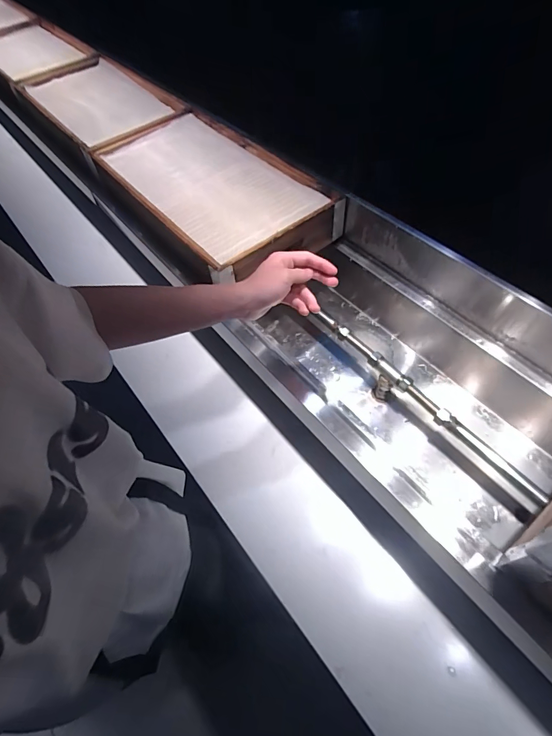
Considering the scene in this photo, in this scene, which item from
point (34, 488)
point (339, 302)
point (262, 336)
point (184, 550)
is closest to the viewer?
point (34, 488)

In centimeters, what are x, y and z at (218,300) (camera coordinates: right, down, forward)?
(-7.2, -8.6, 50.1)

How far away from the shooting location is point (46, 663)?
0.30 m

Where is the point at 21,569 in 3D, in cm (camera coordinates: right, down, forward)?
(-16.7, 13.3, 26.2)

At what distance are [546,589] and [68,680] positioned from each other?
0.48m

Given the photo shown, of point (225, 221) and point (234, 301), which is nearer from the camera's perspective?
point (234, 301)

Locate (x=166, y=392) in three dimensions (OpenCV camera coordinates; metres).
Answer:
(-0.217, 0.047, 0.788)

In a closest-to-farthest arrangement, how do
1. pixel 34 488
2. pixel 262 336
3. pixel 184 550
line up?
pixel 34 488
pixel 184 550
pixel 262 336

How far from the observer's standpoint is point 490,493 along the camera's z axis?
67.7 cm

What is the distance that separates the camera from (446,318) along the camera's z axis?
29.30 inches

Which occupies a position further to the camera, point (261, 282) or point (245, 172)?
point (245, 172)

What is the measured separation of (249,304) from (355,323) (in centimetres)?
44.7

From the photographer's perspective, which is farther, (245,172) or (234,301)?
(245,172)

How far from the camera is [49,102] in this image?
3.578 feet

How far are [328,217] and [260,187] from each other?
182 millimetres

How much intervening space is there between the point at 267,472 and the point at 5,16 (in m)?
1.93

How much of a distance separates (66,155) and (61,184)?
0.14 metres

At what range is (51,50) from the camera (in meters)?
1.42

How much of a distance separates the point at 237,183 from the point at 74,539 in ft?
2.57

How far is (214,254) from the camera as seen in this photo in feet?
2.42

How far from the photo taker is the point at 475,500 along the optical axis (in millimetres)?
675

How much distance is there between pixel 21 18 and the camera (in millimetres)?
1452

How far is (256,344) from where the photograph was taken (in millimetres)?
699
